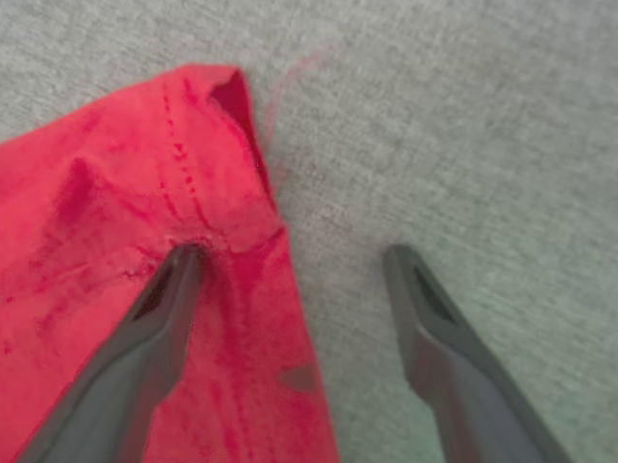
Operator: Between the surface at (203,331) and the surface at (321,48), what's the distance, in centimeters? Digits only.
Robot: 6.3
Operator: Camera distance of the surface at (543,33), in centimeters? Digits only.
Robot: 9.5
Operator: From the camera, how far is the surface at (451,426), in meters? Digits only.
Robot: 0.074
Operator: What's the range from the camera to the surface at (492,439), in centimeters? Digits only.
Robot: 6.5
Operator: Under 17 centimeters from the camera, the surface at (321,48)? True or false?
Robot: True.
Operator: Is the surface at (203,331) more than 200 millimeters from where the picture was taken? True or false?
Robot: False.
